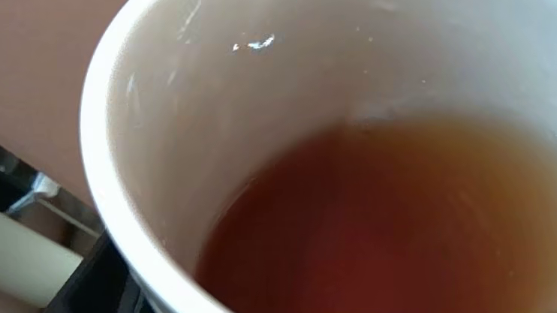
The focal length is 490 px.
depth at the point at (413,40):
4.4 in
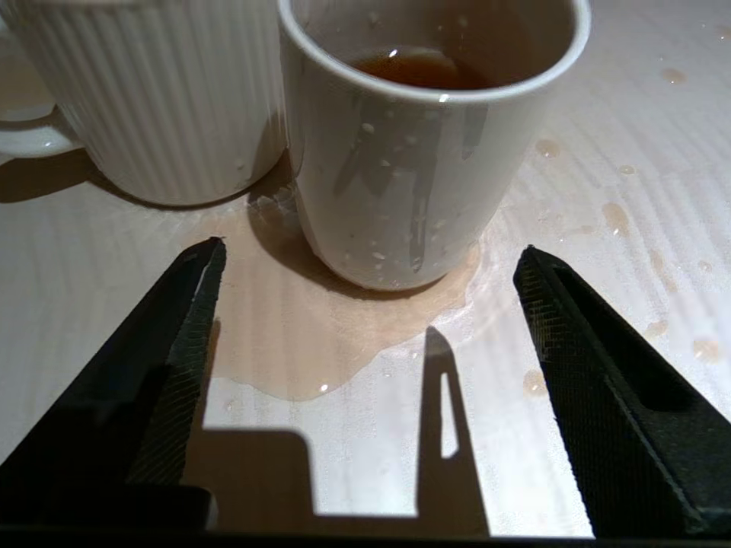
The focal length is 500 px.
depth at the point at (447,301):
8.2 in
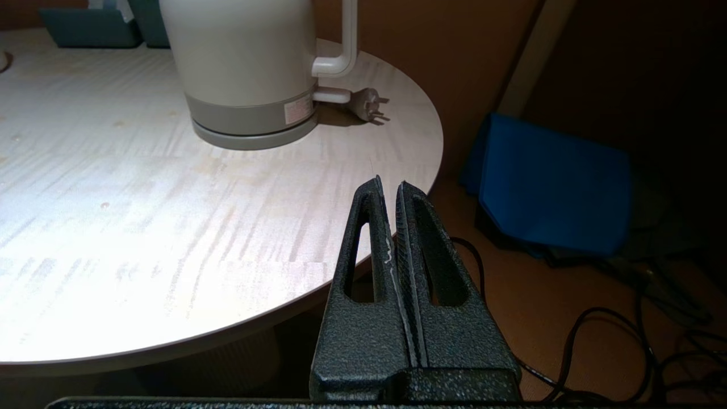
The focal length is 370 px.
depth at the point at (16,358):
8.1 in
